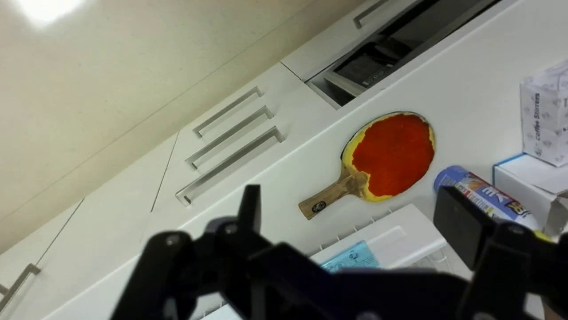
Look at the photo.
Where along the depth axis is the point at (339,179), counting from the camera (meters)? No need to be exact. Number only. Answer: 0.55
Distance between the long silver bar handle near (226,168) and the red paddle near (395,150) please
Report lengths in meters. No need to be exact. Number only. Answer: 0.31
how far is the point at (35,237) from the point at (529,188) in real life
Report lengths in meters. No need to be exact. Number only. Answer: 1.59
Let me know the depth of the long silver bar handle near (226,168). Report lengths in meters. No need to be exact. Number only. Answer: 0.63
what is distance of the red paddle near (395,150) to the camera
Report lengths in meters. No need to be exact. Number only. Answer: 0.54
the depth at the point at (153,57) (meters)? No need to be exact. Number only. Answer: 1.30
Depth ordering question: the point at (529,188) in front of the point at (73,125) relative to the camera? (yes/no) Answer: yes
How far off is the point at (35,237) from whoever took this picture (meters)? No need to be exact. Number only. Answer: 1.28
